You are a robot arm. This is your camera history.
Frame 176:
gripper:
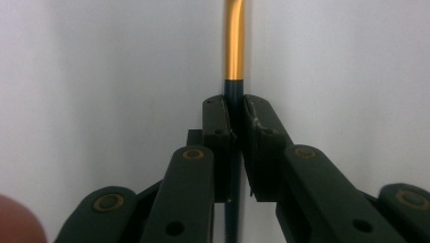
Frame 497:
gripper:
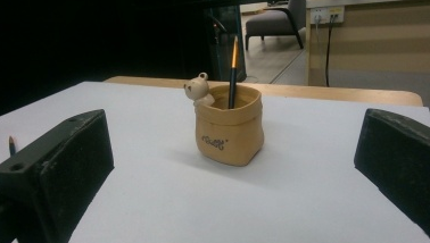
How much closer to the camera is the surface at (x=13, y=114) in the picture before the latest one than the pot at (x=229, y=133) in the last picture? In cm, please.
16.2 cm

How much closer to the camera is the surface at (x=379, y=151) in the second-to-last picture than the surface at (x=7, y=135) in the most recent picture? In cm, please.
36.1 cm

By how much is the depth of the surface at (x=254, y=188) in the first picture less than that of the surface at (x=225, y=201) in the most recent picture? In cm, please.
17.0 cm

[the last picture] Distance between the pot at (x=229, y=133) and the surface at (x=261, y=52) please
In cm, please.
336.2 cm

